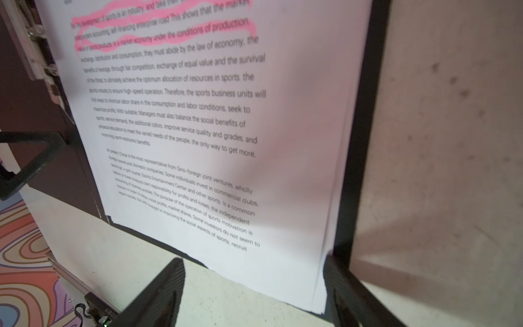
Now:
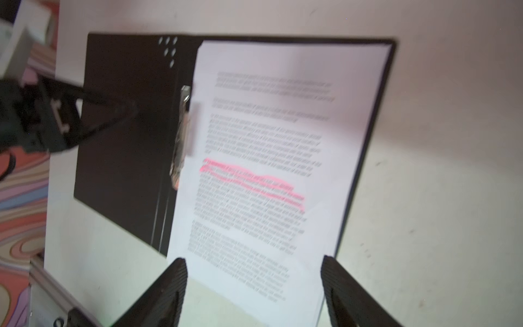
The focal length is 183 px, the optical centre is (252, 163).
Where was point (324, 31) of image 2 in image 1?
out of view
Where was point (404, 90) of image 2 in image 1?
out of view
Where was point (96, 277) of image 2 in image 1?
[86, 263]
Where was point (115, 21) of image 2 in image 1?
out of view
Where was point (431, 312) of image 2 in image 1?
out of view
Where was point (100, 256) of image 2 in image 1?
[78, 242]
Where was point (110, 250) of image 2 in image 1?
[79, 234]
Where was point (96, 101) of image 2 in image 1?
out of view
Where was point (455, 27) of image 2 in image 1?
out of view
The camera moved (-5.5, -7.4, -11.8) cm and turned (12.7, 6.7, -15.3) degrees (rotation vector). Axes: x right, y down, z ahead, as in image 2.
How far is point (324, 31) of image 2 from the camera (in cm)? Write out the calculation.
Same point in image 1: out of view, so can't triangulate
Depth by eye ~ 19.1 cm
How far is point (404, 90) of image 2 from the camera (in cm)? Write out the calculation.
Same point in image 1: out of view, so can't triangulate
Depth by eye ~ 16.6 cm
